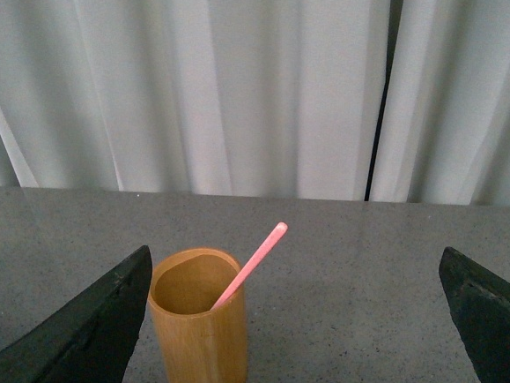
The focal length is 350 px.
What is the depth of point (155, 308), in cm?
26.8
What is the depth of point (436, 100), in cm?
56.3
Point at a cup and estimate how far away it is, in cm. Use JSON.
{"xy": [202, 340], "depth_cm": 27.4}
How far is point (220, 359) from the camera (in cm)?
29.4
